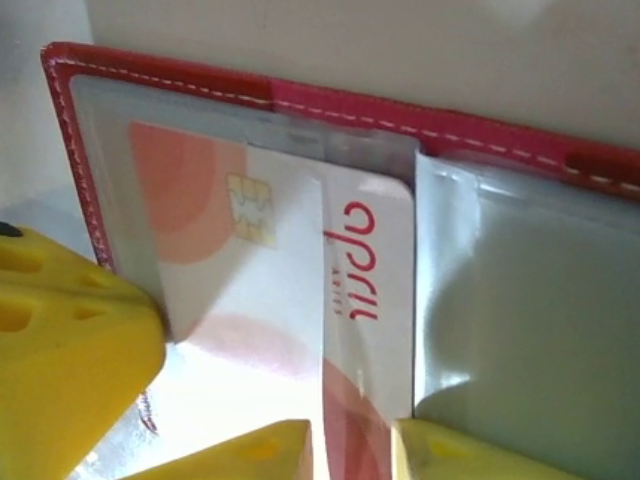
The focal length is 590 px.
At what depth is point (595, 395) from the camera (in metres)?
0.066

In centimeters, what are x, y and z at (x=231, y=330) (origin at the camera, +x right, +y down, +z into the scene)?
(-1.6, 1.7, 11.1)

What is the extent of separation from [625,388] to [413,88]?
42 millimetres

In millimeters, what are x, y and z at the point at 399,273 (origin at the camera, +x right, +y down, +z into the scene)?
(11, 5, 79)

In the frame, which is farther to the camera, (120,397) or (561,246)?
(120,397)

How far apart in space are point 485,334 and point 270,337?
0.043m

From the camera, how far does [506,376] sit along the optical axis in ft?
0.243

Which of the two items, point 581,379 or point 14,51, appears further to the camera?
point 14,51

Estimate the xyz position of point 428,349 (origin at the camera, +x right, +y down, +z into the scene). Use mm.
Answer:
(15, 15, 81)

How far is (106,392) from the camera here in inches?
4.45

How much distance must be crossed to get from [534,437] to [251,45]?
66 mm

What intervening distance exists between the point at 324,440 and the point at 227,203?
0.046 m

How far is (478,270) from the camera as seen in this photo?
71 millimetres

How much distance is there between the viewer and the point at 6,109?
0.152m

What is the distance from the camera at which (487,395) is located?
7.8cm

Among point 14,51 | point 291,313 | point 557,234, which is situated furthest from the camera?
point 14,51

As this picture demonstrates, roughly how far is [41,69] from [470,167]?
10.5 cm

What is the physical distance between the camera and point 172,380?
139 mm

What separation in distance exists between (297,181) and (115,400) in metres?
0.063

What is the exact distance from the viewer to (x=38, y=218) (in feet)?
0.560

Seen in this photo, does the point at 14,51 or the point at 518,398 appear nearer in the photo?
the point at 518,398

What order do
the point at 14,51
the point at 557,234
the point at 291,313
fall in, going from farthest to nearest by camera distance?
the point at 14,51 > the point at 291,313 > the point at 557,234

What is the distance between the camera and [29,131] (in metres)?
0.149
